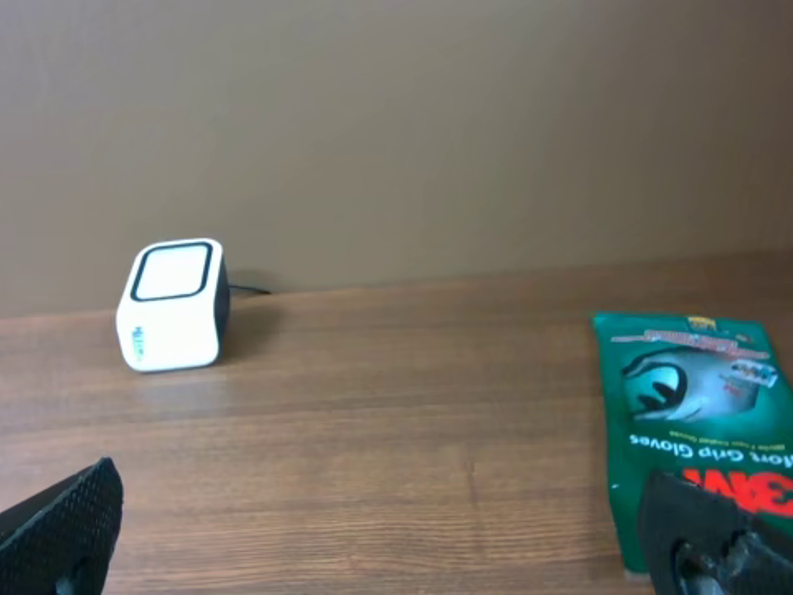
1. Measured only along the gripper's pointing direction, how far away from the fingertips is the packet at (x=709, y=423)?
0.214 m.
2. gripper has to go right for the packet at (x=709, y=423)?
Yes.
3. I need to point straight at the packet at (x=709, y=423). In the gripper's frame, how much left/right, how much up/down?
Right 0.216 m, down 0.151 m.
